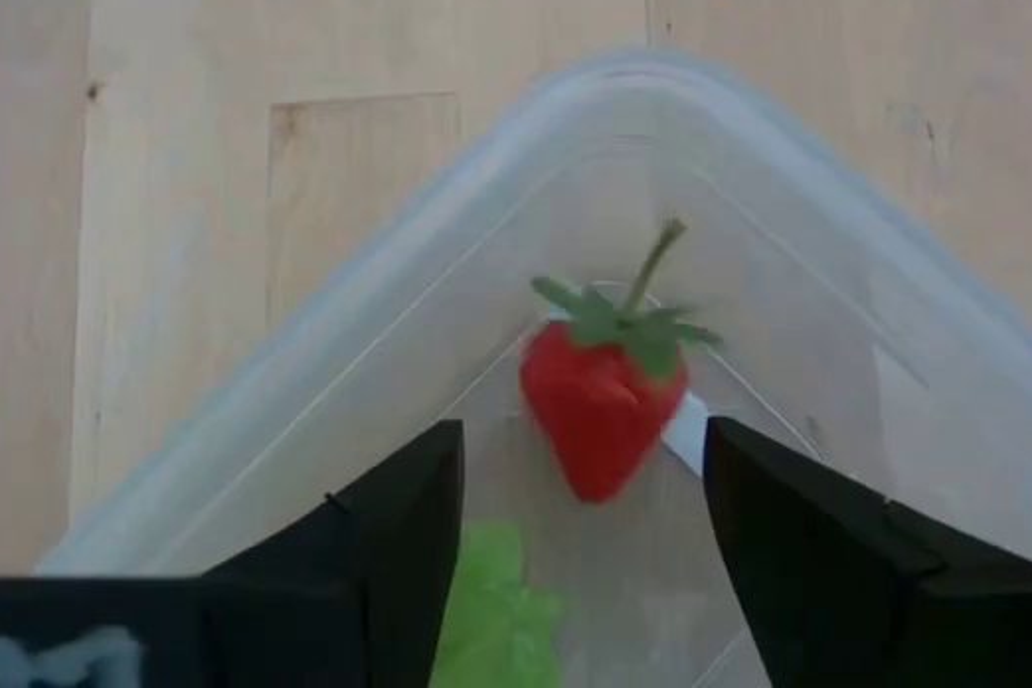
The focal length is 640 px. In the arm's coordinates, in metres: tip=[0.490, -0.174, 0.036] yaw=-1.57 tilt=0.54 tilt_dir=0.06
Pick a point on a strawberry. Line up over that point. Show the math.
Strawberry: pixel (603, 374)
Going straight down, the gripper lands at: (577, 445)
Error right in the picture ≈ 0.005 m
Error up in the picture ≈ 0.013 m
Picture right, in the arm's axes = (cos(yaw), sin(yaw)) = (cos(-1.57), sin(-1.57)) = (0.001, -1.000)
Picture up, in the arm's axes = (-sin(yaw), cos(yaw)) = (1.000, 0.001)
Move = error right * picture right + error up * picture up = 0.005 * (0.001, -1.000) + 0.013 * (1.000, 0.001) = (0.013, -0.005) m
Goal = tip + move = (0.490, -0.174) + (0.013, -0.005) = (0.503, -0.179) m
Distance to move = sqrt(0.013^2 + (-0.005)^2) = 0.014 m
Already lined up (within 0.02 m)? 0.014 < 0.02, so yes
